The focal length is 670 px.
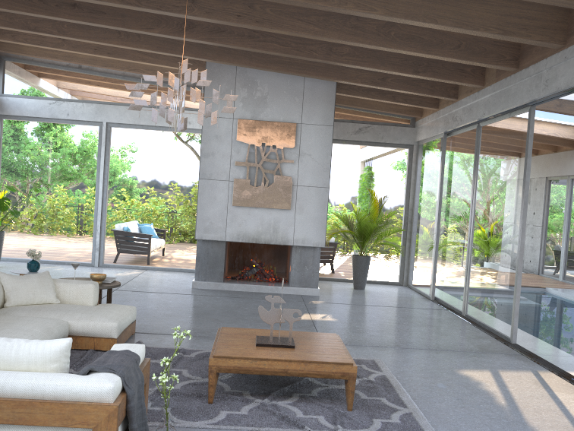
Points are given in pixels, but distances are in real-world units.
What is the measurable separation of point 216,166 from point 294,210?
55.1 inches

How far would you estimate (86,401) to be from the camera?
10.8 ft

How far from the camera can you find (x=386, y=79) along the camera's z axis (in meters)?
9.97

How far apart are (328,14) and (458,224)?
408cm

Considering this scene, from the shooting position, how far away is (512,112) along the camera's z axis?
8.21 metres

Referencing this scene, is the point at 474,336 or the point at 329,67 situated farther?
the point at 329,67

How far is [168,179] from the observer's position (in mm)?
12612

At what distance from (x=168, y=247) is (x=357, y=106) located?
14.3ft

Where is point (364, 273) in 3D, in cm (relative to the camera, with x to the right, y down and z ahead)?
(134, 101, 1170)

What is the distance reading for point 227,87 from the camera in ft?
34.4

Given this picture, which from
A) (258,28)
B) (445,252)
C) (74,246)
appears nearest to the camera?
(258,28)

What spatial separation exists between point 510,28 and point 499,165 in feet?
7.93

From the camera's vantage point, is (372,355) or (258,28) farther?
(258,28)

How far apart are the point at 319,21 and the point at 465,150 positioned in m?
3.56

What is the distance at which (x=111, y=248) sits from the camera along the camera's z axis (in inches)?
496

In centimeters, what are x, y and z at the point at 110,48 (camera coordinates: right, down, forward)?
(-283, -267, 1086)

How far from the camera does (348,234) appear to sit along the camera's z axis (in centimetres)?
1226

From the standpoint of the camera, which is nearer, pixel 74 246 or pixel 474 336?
pixel 474 336

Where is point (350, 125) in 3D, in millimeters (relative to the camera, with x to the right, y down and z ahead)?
(1192, -1682, 12669)

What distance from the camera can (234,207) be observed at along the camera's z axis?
10.5 m

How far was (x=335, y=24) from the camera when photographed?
7.58m

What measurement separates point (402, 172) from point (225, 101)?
158 inches

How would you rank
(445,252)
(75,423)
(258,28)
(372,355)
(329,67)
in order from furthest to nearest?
1. (445,252)
2. (329,67)
3. (258,28)
4. (372,355)
5. (75,423)
